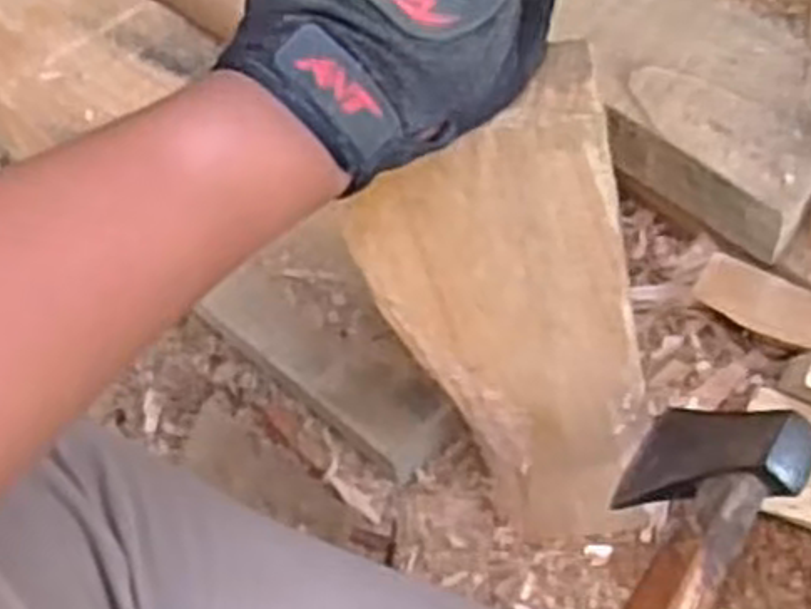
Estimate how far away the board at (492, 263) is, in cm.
58.0
